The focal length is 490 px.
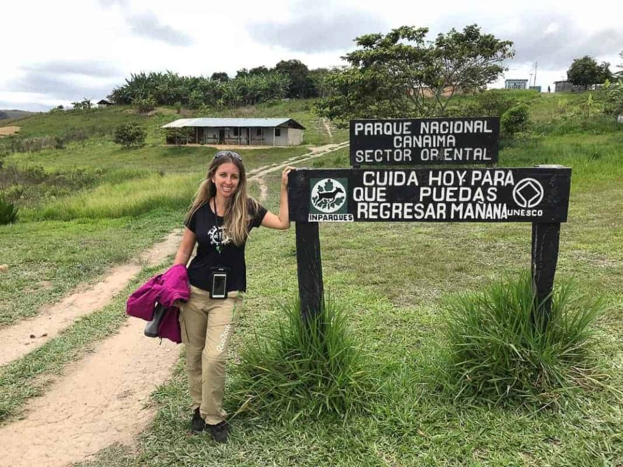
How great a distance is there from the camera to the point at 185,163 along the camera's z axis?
2998 cm

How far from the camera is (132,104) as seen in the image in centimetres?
6378

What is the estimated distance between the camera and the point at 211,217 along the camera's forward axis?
9.04 ft

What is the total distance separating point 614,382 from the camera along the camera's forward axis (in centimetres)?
297

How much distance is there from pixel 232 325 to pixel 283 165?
23.8 m

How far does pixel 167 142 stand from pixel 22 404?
38.1m

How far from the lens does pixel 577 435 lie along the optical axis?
2.57m

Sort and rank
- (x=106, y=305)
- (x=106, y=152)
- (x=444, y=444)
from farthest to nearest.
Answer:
(x=106, y=152) → (x=106, y=305) → (x=444, y=444)

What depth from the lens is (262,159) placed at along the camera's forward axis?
2984 centimetres

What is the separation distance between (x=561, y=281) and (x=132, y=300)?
4126 millimetres

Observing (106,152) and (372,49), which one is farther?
(106,152)

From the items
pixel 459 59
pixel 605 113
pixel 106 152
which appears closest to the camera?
pixel 459 59

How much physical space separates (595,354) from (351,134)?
6.90 feet

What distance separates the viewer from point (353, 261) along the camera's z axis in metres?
6.69

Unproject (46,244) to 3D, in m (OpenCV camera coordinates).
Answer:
(-4.50, 0.18, 8.32)

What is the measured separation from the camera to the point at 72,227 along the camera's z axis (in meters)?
10.8

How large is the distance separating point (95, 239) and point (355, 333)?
6.44 m

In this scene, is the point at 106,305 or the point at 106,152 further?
the point at 106,152

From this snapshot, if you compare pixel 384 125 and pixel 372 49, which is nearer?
pixel 384 125

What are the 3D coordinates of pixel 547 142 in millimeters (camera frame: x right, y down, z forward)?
(10349, -3983, 21469)

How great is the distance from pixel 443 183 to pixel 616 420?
159 centimetres

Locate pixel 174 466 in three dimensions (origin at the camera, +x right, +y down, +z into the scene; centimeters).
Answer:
(-72, 122, 258)

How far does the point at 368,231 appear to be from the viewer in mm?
8836
